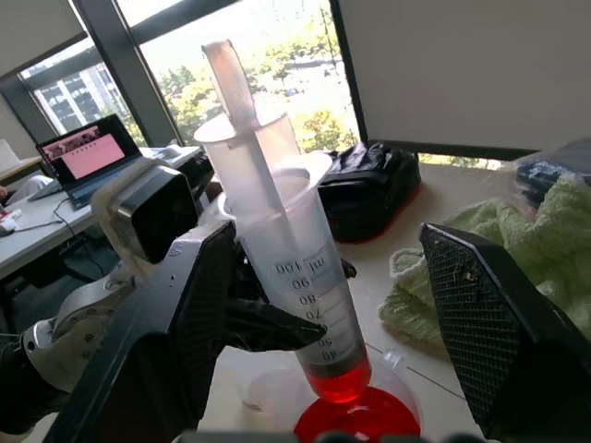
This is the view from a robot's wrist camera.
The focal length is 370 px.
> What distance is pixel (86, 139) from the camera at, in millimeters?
1193 millimeters
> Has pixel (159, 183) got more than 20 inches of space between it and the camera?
Nope
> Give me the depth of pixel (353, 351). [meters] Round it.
0.17 meters
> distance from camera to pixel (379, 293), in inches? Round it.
18 inches
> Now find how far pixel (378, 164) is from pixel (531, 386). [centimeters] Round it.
57 centimeters
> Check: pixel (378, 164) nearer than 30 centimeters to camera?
Nope
